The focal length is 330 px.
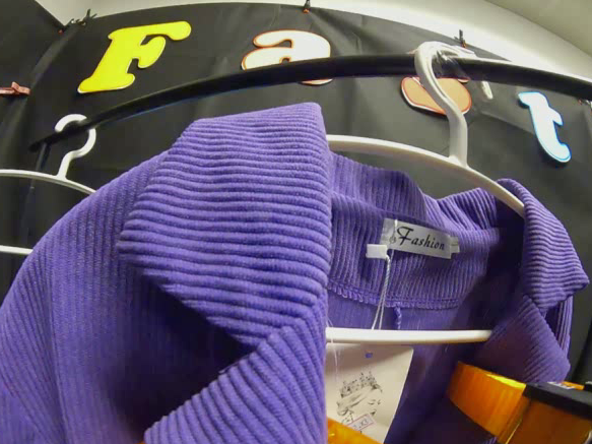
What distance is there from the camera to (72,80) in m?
0.729

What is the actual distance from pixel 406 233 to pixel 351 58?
0.128 meters

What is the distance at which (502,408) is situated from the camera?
10.9 cm

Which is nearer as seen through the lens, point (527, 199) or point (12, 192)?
point (527, 199)

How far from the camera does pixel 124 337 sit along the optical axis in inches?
3.41

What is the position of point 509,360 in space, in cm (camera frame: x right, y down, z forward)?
(11.7, 7.6, 13.1)

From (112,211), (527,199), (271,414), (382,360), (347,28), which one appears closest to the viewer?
(271,414)

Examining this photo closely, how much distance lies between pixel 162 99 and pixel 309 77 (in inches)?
5.08

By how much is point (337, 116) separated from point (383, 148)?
0.633 m

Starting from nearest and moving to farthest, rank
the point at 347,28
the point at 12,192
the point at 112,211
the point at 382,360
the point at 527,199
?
1. the point at 112,211
2. the point at 382,360
3. the point at 527,199
4. the point at 12,192
5. the point at 347,28

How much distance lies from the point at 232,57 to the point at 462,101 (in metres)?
0.611

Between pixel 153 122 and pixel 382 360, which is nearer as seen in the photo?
pixel 382 360

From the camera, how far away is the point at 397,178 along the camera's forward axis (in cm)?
14.7

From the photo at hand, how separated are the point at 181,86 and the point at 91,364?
0.237 metres

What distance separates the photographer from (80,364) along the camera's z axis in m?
0.081

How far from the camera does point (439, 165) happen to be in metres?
0.139

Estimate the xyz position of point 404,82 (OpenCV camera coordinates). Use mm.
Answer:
(288, -420, 747)

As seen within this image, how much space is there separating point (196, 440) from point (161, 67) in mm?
924

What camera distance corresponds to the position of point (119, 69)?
73.3 centimetres

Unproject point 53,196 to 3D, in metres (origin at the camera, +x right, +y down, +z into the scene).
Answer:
(-0.609, -0.100, 0.660)

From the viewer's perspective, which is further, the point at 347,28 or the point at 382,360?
the point at 347,28

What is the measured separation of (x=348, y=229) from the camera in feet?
0.448

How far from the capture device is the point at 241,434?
5.9cm
